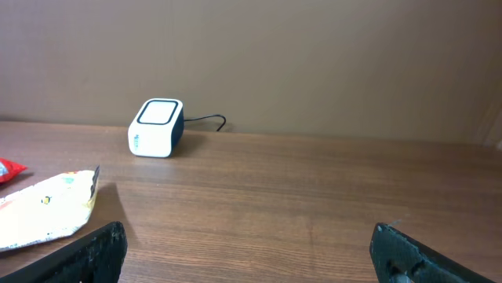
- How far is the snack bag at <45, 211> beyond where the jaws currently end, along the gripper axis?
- The snack bag at <45, 211>: 17.2 centimeters.
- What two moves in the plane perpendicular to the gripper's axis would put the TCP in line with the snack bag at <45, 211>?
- The gripper should go 25.0 centimeters left and 13.6 centimeters down.
